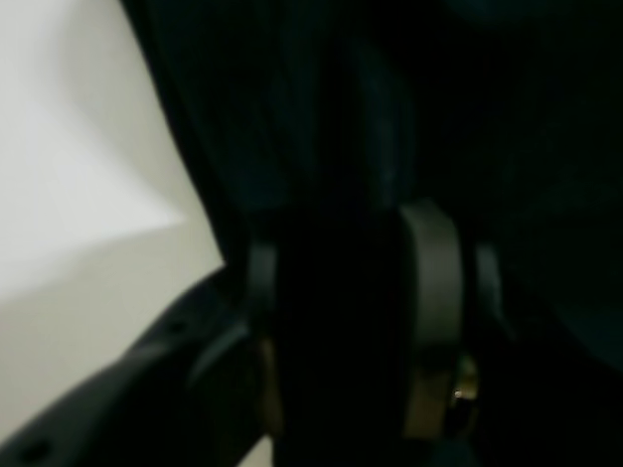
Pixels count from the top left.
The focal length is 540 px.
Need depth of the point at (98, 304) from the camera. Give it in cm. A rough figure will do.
It's about 13 centimetres away.
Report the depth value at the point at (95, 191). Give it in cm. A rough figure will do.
Roughly 13 centimetres from the viewpoint.
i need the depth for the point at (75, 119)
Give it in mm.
I'd say 124 millimetres.
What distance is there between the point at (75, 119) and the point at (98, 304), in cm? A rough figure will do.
Around 4 centimetres, point to point.
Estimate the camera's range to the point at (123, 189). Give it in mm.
Depth: 126 millimetres.
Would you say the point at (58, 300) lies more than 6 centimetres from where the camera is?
yes
